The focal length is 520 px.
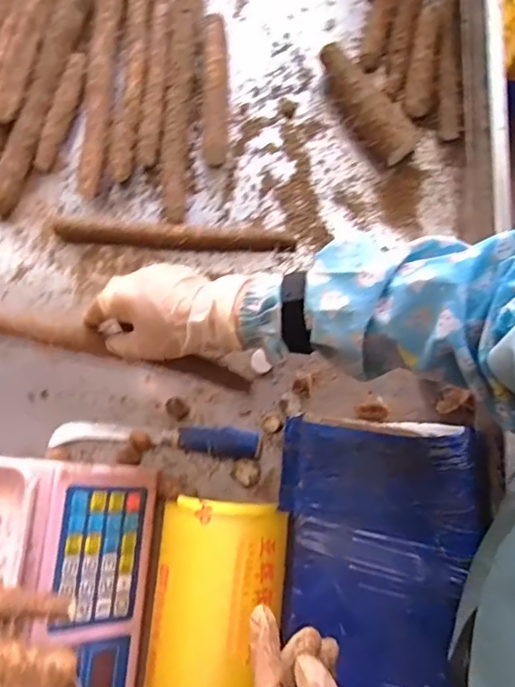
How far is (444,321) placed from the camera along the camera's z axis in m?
0.328

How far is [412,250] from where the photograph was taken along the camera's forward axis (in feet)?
1.224

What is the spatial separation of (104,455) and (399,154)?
1.426ft

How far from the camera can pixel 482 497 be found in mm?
448

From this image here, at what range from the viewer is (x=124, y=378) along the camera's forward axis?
52.9 centimetres

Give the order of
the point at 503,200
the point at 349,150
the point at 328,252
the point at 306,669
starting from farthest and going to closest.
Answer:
the point at 349,150 → the point at 503,200 → the point at 328,252 → the point at 306,669

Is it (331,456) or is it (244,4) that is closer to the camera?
(331,456)

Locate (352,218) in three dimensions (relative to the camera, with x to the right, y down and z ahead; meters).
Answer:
(0.101, -0.133, 0.559)

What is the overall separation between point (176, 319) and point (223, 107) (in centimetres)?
30.1

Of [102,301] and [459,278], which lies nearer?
[459,278]

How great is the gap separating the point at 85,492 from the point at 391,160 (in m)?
0.444

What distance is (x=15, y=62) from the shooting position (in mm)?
567

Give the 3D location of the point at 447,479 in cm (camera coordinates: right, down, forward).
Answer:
(16.3, 11.7, 44.8)

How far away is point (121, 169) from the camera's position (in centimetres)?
55.8

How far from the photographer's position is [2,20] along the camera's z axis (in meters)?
0.599

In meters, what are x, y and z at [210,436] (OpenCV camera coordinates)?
(-0.044, 0.088, 0.493)

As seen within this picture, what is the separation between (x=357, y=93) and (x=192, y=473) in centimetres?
43.3

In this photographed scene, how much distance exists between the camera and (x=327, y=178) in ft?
1.873

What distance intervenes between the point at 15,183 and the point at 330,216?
1.113ft

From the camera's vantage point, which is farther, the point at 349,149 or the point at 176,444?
the point at 349,149

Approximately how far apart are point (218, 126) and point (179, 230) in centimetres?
13.5

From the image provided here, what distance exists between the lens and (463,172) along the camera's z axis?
562 mm

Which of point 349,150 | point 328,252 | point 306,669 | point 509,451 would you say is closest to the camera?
point 306,669
